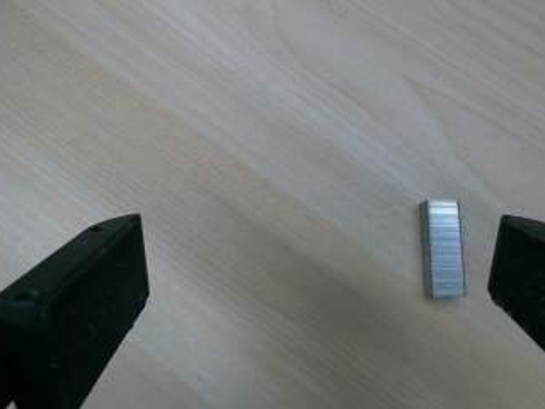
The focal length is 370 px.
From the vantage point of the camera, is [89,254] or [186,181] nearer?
[89,254]

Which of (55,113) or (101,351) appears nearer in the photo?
(101,351)

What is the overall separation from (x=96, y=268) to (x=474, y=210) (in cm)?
13.5

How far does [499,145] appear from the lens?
0.483 ft

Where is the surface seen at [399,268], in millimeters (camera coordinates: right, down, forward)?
(49, 25, 141)

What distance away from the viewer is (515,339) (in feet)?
0.442

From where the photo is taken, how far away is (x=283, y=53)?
0.515 ft

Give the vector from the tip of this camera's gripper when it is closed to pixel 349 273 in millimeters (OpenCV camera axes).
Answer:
(17, 20, 29)

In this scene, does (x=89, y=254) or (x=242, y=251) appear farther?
(x=242, y=251)

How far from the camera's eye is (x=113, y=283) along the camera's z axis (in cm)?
7.7

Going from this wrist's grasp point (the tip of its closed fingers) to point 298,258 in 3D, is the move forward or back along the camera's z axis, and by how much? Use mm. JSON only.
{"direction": "forward", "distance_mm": 31}

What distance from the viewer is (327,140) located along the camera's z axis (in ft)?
0.492

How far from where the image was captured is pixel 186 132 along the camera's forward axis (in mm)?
153

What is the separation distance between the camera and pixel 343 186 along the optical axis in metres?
0.147

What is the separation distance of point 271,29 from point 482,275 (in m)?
0.132

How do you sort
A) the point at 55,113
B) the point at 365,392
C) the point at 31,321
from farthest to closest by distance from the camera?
1. the point at 55,113
2. the point at 365,392
3. the point at 31,321

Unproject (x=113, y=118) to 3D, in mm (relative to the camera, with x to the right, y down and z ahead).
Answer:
(-66, -36, 155)

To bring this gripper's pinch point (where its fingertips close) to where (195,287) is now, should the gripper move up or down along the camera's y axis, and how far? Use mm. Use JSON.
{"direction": "down", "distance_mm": 25}

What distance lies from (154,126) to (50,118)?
0.145ft

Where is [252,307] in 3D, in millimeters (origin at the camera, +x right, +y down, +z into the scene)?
(-7, 39, 141)

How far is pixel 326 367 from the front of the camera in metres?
0.136

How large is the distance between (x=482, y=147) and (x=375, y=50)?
0.060m

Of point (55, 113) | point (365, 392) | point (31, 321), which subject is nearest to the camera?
point (31, 321)

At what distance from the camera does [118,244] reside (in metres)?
0.079

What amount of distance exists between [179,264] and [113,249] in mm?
69

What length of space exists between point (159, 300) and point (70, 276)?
0.082 m

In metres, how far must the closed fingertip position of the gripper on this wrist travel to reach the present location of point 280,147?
0.049
